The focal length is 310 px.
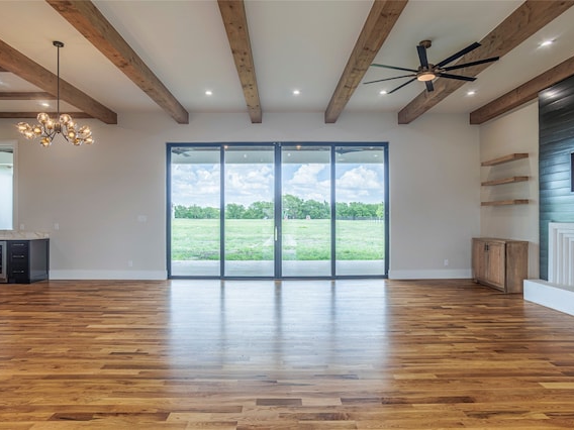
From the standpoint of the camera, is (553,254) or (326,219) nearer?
(553,254)

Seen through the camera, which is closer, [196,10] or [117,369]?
[117,369]

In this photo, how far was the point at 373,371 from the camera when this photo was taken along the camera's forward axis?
250 cm

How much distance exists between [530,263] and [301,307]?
3.89 m

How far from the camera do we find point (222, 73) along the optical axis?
4485mm

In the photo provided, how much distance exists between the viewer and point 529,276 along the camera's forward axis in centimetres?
507

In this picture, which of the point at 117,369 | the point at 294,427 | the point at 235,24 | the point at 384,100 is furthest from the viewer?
the point at 384,100

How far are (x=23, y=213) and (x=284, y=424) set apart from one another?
22.7 ft

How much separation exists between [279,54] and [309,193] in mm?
2915

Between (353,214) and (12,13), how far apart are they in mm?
5607

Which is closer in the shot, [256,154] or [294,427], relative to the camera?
[294,427]

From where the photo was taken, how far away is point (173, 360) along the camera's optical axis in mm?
2697

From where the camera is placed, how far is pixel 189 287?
5497mm

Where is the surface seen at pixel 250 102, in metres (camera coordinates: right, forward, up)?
(-0.62, 5.15, 1.89)

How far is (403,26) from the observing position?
339 cm

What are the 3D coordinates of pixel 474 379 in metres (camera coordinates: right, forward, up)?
(1.45, 2.39, -1.27)

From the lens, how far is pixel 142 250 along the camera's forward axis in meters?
6.19

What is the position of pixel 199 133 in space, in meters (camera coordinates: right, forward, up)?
(-1.78, 6.26, 1.65)

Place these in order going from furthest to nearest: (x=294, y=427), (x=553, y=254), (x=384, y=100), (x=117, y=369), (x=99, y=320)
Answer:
(x=384, y=100) > (x=553, y=254) > (x=99, y=320) > (x=117, y=369) > (x=294, y=427)

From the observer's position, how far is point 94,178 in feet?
20.4

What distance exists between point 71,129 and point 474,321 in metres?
5.78

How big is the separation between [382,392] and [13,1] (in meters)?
4.75

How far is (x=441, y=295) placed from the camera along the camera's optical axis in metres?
4.92
